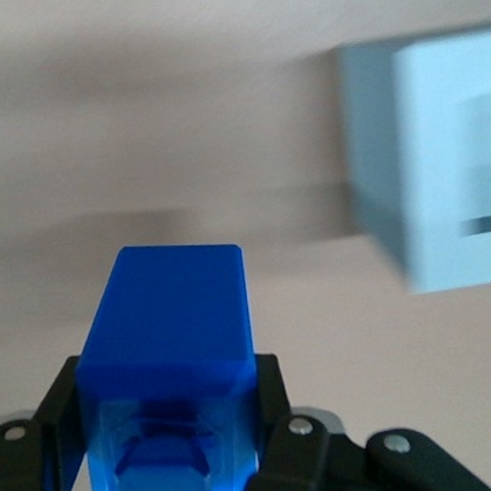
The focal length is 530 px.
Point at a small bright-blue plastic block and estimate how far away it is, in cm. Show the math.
Location: (165, 373)
Edge pixels: (77, 379), (255, 379)
Span in pixels = 255 − 77 = 178 px
Physical span ≈ 4.4 cm
Depth = focal length × physical span ÷ span in pixels = 530 × 4.4 ÷ 178 = 13.1 cm
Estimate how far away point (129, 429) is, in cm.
12.9
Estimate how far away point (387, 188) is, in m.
0.204
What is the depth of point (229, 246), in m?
0.196
